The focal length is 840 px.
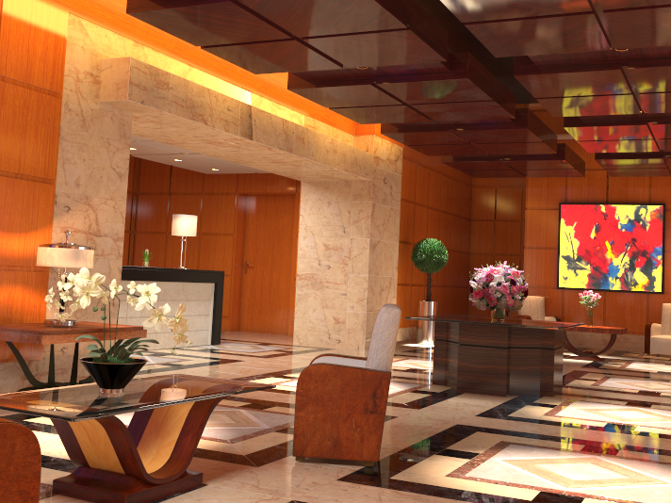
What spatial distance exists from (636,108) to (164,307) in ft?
24.0

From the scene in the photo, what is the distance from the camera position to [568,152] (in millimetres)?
14259

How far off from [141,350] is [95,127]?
4248mm

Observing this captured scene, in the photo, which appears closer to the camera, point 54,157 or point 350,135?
point 54,157

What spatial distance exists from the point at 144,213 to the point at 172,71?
8.27 m

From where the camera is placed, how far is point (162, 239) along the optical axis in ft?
55.4

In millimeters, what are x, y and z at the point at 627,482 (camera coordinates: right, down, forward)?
(1717, 1359, 4990)

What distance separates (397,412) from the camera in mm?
7231

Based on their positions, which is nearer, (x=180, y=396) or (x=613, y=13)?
(x=180, y=396)

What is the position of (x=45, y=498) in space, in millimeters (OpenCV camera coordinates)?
(-1381, 1177, 4033)

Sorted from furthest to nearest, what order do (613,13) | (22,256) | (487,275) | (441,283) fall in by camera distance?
1. (441,283)
2. (487,275)
3. (22,256)
4. (613,13)

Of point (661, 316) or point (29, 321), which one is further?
point (661, 316)

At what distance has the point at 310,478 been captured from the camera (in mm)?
4712

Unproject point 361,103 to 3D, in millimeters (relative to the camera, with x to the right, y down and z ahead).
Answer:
(318, -1825, 10192)

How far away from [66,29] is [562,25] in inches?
176

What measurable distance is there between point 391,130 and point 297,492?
8.42 m

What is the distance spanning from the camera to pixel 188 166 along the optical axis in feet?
47.4

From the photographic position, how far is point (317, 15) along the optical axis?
6845mm

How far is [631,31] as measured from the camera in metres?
6.87

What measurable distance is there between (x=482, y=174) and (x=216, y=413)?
10.7m

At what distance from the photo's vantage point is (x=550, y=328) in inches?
326

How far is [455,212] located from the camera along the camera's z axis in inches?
740

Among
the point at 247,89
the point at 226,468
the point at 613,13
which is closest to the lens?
the point at 226,468
